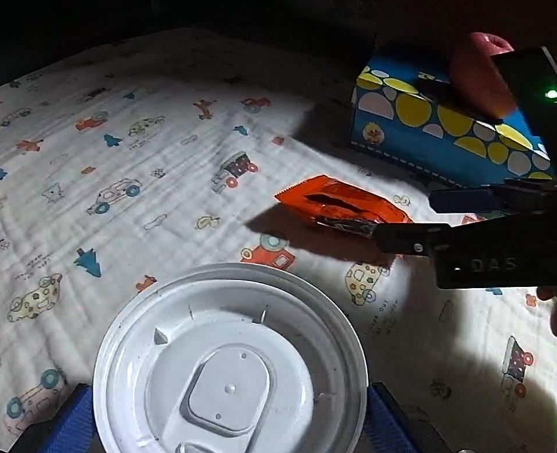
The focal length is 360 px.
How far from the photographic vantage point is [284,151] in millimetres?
352

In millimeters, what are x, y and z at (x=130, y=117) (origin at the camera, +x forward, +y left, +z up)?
(382, 168, 134)

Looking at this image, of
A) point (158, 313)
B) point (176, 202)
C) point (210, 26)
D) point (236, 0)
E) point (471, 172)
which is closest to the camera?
point (158, 313)

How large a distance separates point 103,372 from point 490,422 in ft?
0.747

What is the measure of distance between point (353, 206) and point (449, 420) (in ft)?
0.523

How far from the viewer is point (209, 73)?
0.494 meters

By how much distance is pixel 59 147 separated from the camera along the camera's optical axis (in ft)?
1.088

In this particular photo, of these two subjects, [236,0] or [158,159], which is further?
[236,0]

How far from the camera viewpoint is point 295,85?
1.586 ft

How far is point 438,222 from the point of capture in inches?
12.14

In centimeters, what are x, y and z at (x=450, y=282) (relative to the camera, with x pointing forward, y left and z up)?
(15.3, -8.2, -2.3)

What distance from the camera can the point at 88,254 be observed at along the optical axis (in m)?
0.234

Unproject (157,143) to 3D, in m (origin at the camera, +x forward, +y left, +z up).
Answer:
(0.345, 0.120, 0.089)

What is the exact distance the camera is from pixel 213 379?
0.114 metres

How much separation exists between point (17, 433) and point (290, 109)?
0.418 metres

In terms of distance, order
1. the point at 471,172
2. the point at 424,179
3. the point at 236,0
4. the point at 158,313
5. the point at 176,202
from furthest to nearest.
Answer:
the point at 236,0 > the point at 424,179 > the point at 471,172 > the point at 176,202 > the point at 158,313

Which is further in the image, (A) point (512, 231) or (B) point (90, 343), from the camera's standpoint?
(B) point (90, 343)

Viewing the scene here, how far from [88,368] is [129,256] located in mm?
89

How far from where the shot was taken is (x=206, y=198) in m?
0.290

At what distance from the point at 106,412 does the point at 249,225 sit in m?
0.192

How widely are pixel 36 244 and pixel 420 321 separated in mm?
296

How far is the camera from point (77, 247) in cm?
23.8
